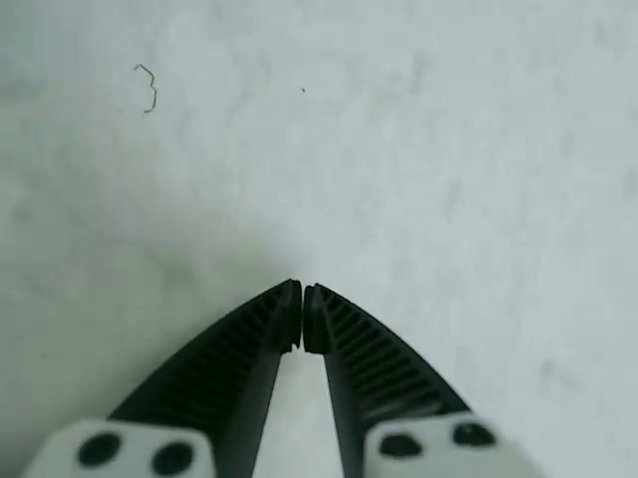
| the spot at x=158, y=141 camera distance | 13.4 cm. |
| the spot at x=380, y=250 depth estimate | 14.0 cm. |
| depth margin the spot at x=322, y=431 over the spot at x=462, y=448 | 6.3 cm. |
